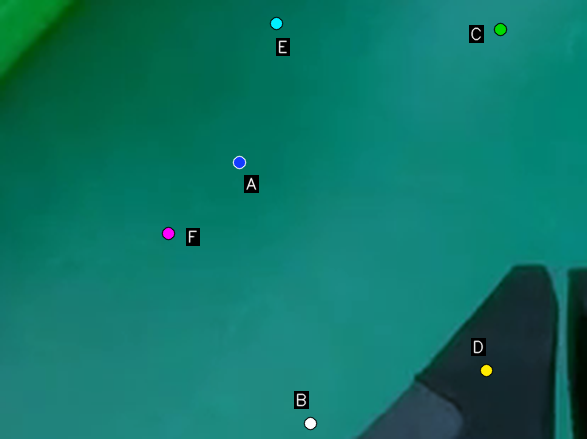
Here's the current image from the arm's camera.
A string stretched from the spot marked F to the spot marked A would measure 0.036 meters.
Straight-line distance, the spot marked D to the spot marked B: 0.238 meters.
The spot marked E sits 0.361 meters from the camera.
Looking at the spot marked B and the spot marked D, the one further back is the spot marked B.
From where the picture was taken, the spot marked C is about 0.373 meters away.
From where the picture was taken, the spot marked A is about 0.338 meters away.
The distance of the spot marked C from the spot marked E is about 0.093 meters.
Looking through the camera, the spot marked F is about 0.326 meters away.
